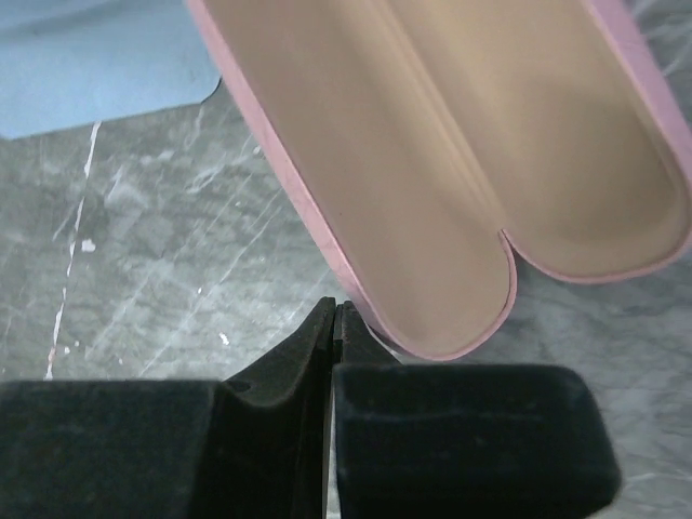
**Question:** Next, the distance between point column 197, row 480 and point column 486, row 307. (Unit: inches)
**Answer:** 4.7

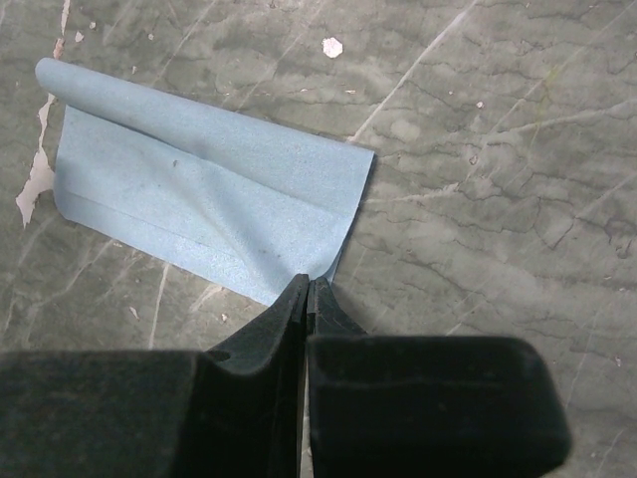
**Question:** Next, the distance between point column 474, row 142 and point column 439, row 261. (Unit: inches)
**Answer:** 1.7

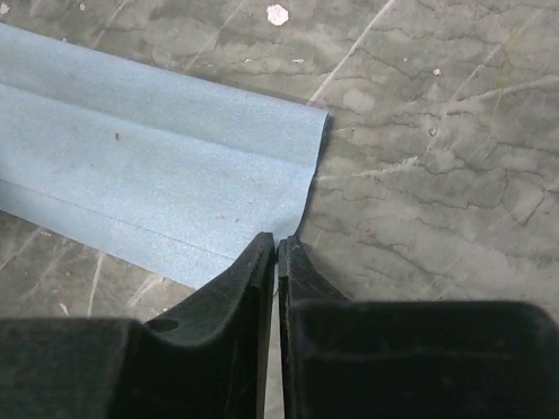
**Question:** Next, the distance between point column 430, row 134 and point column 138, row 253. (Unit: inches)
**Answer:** 4.5

